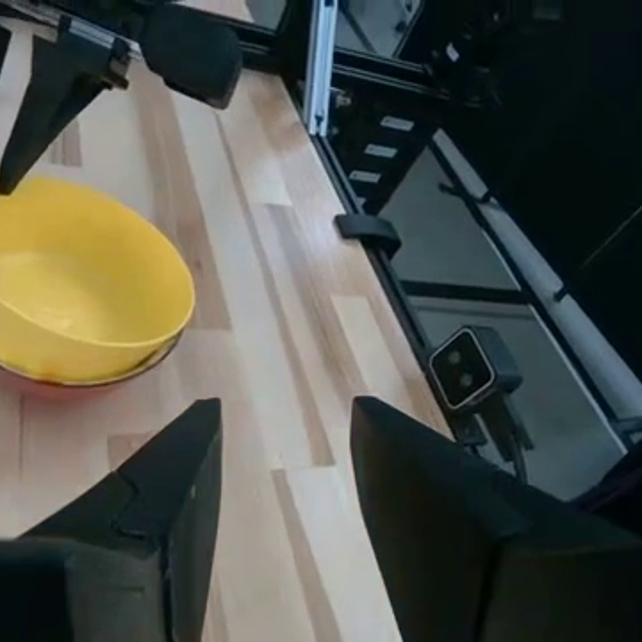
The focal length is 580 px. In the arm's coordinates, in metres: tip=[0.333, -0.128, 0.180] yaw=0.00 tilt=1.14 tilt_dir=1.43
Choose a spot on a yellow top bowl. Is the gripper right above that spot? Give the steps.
Yellow top bowl: pixel (75, 293)
Going straight down, the gripper lands: below the picture
Offset right in the picture ≈ -0.063 m
Offset up in the picture ≈ 0.176 m
Picture right, in the arm's axes = (cos(yaw), sin(yaw)) = (cos(0.00), sin(0.00)) = (1.000, 0.000)
Picture up, in the arm's axes = (-sin(yaw), cos(yaw)) = (0.000, 1.000)
Move = offset right × picture right + offset up × picture up = -0.063 × (1.000, 0.000) + 0.176 × (0.000, 1.000) = (-0.063, 0.176) m
New position = tip + move = (0.333, -0.128) + (-0.063, 0.176) = (0.270, 0.048) m
Length of the move = √((-0.063)² + 0.176²) = 0.187 m
Lined up (within 0.02 m)? 0.187 ≥ 0.02, so no
